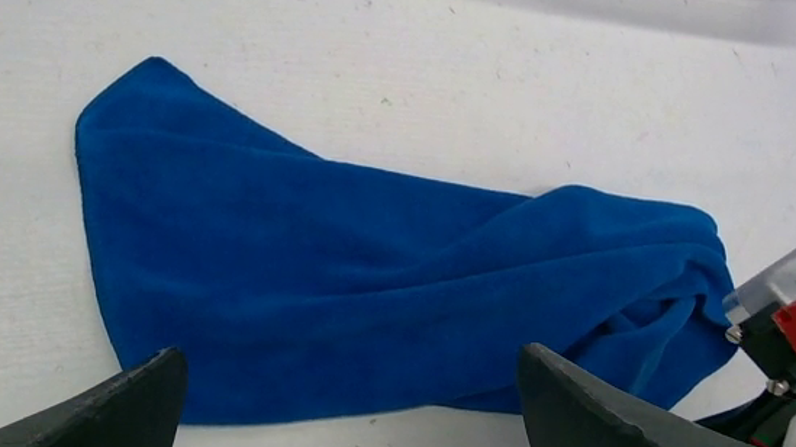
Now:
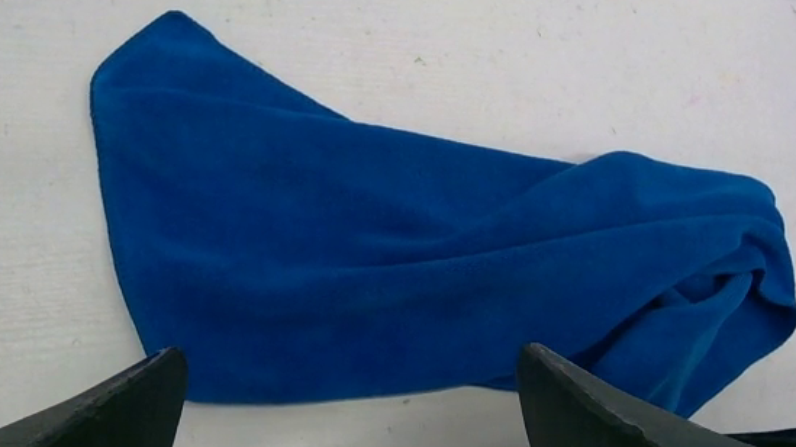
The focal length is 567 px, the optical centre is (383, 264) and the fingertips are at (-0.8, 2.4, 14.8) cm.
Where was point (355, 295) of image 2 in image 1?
[325, 322]
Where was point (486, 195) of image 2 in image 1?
[447, 227]
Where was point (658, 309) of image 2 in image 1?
[606, 336]
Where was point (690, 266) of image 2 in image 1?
[637, 291]
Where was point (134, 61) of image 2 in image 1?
[116, 104]
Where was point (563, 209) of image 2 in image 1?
[519, 240]
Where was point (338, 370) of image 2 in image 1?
[309, 392]
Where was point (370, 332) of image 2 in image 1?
[339, 356]
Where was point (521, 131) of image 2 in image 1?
[481, 166]
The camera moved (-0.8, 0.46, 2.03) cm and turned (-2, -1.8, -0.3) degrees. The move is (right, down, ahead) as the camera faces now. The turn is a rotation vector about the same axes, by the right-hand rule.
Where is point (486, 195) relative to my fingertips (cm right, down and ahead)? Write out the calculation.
Match in image 1: (447, 227)
Lens distortion: small
With the camera's turn undone = (447, 227) rotated by (2, 1.8, 0.3) degrees = (466, 207)
Shift in x = 466 - 486 = -20 px
Pixels from centre = 466 - 383 = 83 px
Depth = (focal length * move right - pixels from centre * move ahead) / shift = (567 * (-0.8) - 83 * 2.03) / (-20) = (-453.6 - 168.49) / (-20) = -622.09 / (-20) = 31.1 cm
Right of the camera = (x - centre x) * depth / focal length = (486 - 383) * 31.1 / 567 = 5.6 cm
Down from the camera = (y - centre y) * depth / focal length = (195 - 264) * 31.1 / 567 = -3.8 cm
From the fingertips = (right, down, depth) - fingertips = (5.6, -3.8, 31.1) - (-0.8, 2.4, 14.8) = (6.4, -6.2, 16.3) cm
Between the fingers? no
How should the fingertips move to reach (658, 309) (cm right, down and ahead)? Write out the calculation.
Match in image 1: (606, 336)
Lens distortion: small
With the camera's turn undone = (606, 336) rotated by (2, 1.8, 0.3) degrees = (626, 318)
Shift in x = 626 - 658 = -32 px
Pixels from centre = 626 - 383 = 243 px
Depth = (focal length * move right - pixels from centre * move ahead) / shift = (567 * (-0.8) - 243 * 2.03) / (-32) = (-453.6 - 493.29) / (-32) = -946.89 / (-32) = 29.6 cm
Right of the camera: about 14.5 cm
Down from the camera: about 2.4 cm
From the fingertips = (right, down, depth) - fingertips = (14.5, 2.4, 29.6) - (-0.8, 2.4, 14.8) = (15.3, 0.0, 14.8) cm
Between the fingers? no
